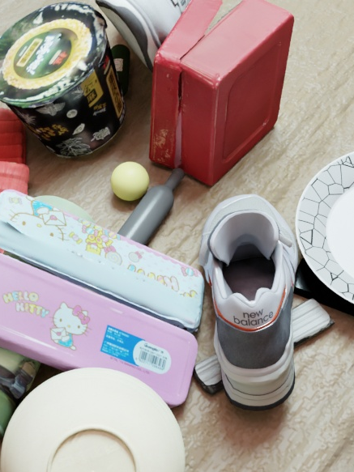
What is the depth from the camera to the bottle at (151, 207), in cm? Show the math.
Opposite edges: (181, 169), (131, 239)
True span parallel to the image plane: about 8.8 cm
Span in the image = sqrt((181 - 131)^2 + (239 - 169)^2) = 86 px
Focal length: about 740 px
Depth = focal length * true span / span in the image = 740 * 8.8 / 86 = 75.7 cm
